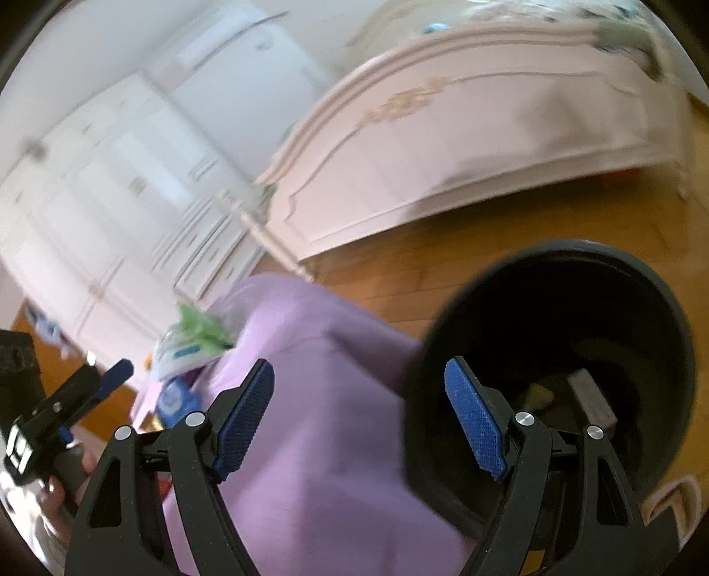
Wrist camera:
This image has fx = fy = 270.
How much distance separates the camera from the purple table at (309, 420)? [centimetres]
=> 14.8
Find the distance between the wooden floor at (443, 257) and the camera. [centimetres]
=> 102.4
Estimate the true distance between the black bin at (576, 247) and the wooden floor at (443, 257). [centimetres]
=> 83.2
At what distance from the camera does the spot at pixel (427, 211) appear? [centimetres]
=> 97.5
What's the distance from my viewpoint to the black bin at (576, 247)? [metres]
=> 0.206
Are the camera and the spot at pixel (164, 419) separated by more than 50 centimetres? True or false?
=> False.
